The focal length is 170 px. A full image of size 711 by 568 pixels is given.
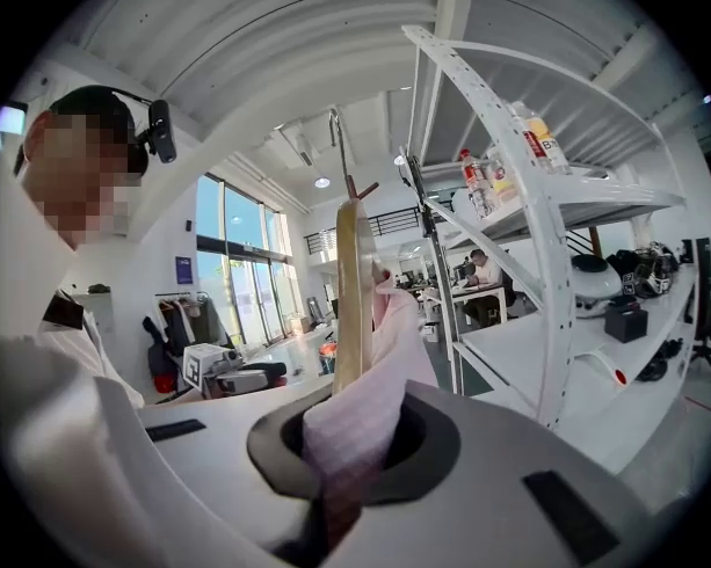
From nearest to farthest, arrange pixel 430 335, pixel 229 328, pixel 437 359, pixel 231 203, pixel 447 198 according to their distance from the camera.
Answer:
1. pixel 437 359
2. pixel 430 335
3. pixel 229 328
4. pixel 231 203
5. pixel 447 198

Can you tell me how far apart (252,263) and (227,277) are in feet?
3.25

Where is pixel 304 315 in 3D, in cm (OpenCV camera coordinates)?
(-175.3, 109.7, 584.1)

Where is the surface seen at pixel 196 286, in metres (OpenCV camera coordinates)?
(-2.669, 0.051, 2.363)

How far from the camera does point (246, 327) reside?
12.080 feet

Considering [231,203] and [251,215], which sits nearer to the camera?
[231,203]

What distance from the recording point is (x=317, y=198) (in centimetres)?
632.6

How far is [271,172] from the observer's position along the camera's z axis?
4.59 meters

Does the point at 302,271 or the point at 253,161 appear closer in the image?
the point at 253,161

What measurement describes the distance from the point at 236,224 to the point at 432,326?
504.3cm

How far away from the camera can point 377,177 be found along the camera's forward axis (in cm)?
591.9

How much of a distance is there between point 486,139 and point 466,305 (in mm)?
2401

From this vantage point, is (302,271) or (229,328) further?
(302,271)

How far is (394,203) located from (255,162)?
4.66 metres

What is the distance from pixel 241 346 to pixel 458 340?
4.04m

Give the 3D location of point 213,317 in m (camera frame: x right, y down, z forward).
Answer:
(-2.153, 0.503, 2.232)

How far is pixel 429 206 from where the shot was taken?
2.122 ft

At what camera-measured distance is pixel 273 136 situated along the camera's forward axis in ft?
11.33

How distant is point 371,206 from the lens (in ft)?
19.82

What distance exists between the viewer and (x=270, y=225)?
5521 mm

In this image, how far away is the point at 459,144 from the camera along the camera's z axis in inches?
21.95

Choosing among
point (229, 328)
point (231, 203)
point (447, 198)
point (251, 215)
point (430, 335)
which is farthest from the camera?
point (447, 198)

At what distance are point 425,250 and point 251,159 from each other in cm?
622.6
